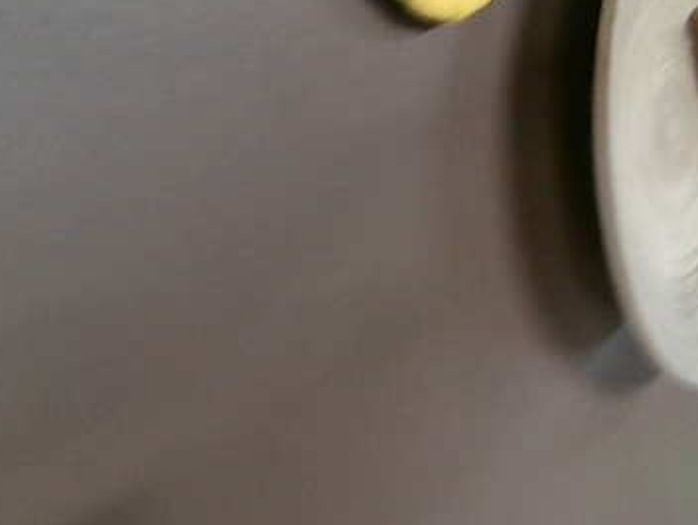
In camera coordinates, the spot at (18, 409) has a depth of 19.3 cm.
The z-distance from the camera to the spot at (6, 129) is 18.8 cm.
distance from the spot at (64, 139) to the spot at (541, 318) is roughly 24.8 cm
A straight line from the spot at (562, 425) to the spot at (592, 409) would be 3.2 cm long.
